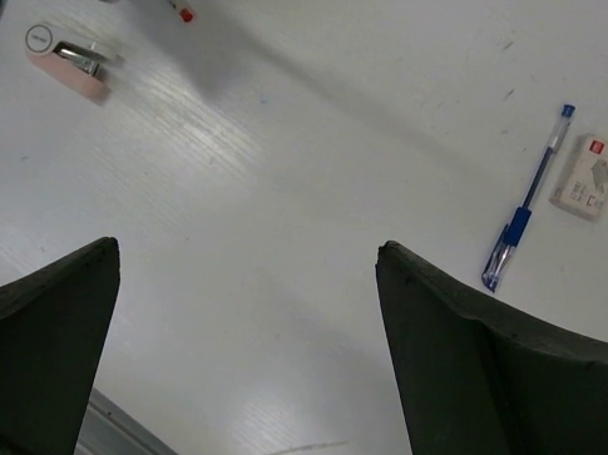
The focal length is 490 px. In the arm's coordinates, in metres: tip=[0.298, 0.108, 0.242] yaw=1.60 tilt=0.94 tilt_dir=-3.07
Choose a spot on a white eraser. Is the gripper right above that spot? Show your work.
White eraser: at (592, 176)
Where the gripper would land: (276, 233)
Error right in the image ≈ 0.227 m
Error up in the image ≈ 0.042 m
Image right, in the arm's axes = (cos(yaw), sin(yaw)) = (cos(1.60), sin(1.60)) = (-0.029, 1.000)
Image up, in the arm's axes = (-sin(yaw), cos(yaw)) = (-1.000, -0.029)
Move = error right × image right + error up × image up = 0.227 × (-0.029, 1.000) + 0.042 × (-1.000, -0.029) = (-0.049, 0.226) m
Target = tip + move = (0.298, 0.108) + (-0.049, 0.226) = (0.249, 0.334) m
Distance to move = √((-0.049)² + 0.226²) = 0.231 m
Lined up (within 0.02 m)? 0.231 ≥ 0.02, so no
